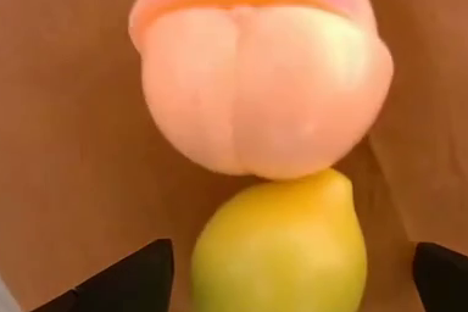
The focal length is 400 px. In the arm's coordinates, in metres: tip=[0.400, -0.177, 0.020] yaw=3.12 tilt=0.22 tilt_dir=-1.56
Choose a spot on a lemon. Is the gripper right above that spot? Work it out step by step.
Lemon: at (280, 248)
Going straight down, the gripper lands at: (290, 258)
Error right in the picture: about -0.004 m
Error up in the picture: about 0.009 m
Picture right, in the arm's axes = (cos(yaw), sin(yaw)) = (cos(3.12), sin(3.12)) = (-1.000, 0.022)
Picture up, in the arm's axes = (-sin(yaw), cos(yaw)) = (-0.022, -1.000)
Move = error right * picture right + error up * picture up = -0.004 * (-1.000, 0.022) + 0.009 * (-0.022, -1.000) = (0.004, -0.009) m
Goal = tip + move = (0.400, -0.177) + (0.004, -0.009) = (0.404, -0.186) m
Distance to move = sqrt(0.004^2 + (-0.009)^2) = 0.010 m
Lined up (within 0.02 m)? 0.010 < 0.02, so yes
